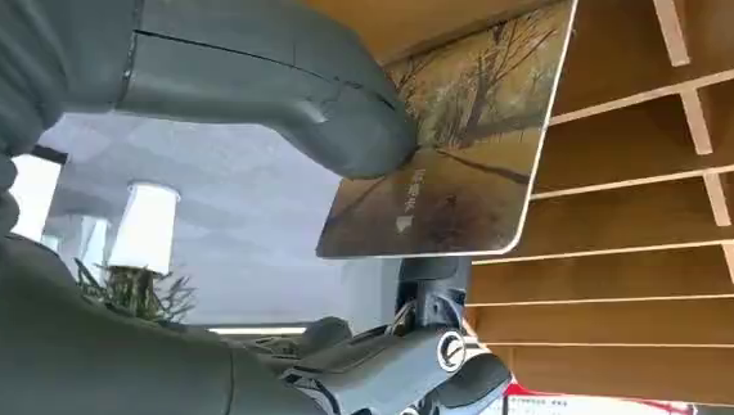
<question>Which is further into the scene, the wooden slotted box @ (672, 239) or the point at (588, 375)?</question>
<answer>point at (588, 375)</answer>
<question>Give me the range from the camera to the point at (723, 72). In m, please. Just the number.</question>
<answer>0.112</answer>
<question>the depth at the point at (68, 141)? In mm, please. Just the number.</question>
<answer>2467</answer>
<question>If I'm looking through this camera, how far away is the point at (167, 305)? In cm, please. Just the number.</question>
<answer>306.6</answer>
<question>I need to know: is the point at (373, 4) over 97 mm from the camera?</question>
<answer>yes</answer>
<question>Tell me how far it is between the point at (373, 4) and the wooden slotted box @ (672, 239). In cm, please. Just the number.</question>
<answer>10.8</answer>
